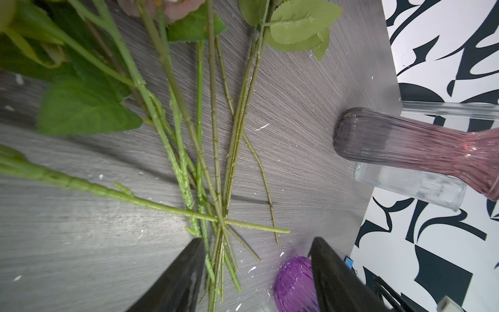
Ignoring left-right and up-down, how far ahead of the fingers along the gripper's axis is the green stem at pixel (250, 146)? 0.127 m forward.
